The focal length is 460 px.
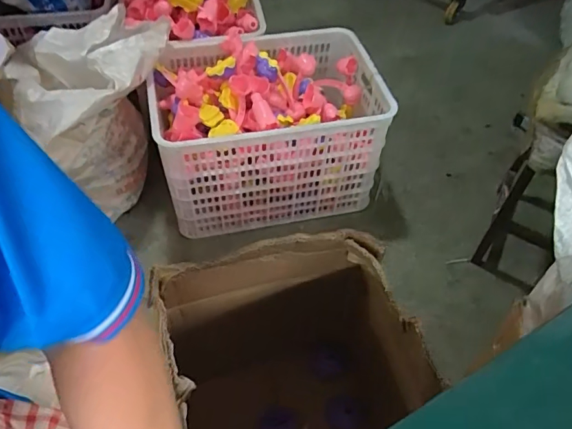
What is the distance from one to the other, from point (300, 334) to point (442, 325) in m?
0.39

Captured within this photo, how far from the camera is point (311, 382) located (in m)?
1.08

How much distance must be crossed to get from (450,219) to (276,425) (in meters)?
0.80

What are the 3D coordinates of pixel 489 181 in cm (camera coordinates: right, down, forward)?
(66.7, -10.9, 149.7)

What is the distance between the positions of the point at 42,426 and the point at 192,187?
83.7cm

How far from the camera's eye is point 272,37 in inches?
53.81

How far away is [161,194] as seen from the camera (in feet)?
4.46

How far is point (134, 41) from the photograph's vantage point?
110.9 cm

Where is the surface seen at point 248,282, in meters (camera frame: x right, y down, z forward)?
(-0.069, 0.125, 0.841)

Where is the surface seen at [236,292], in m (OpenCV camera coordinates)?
(-0.092, 0.147, 0.857)

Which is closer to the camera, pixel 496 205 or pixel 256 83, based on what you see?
pixel 256 83

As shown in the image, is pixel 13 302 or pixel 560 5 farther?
pixel 560 5

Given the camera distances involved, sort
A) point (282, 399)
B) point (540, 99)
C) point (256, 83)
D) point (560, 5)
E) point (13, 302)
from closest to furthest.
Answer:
point (13, 302), point (540, 99), point (282, 399), point (256, 83), point (560, 5)

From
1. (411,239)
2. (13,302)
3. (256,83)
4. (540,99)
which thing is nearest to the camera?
(13,302)

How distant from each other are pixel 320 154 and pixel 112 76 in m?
0.55

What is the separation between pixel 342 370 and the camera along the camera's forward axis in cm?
106.3

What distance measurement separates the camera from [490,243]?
1.32m

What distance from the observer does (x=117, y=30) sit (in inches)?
50.79

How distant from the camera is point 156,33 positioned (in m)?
1.20

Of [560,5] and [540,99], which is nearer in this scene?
[540,99]

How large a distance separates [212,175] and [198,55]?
1.308ft

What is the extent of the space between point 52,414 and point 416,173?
140.5 cm

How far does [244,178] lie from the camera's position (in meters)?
1.23
